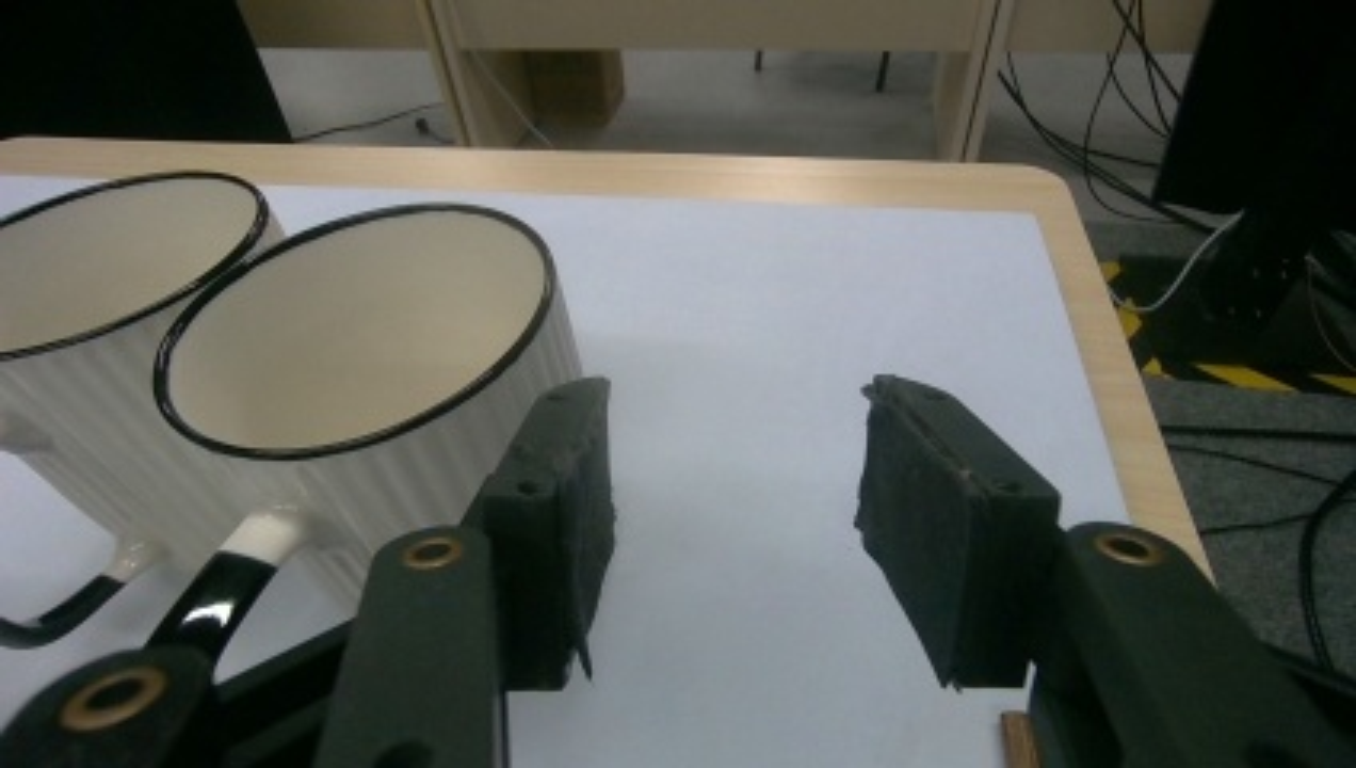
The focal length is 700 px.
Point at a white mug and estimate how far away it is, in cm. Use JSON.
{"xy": [116, 248], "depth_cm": 21.2}
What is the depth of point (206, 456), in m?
0.130
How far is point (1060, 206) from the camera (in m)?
0.373
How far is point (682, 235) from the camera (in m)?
0.342
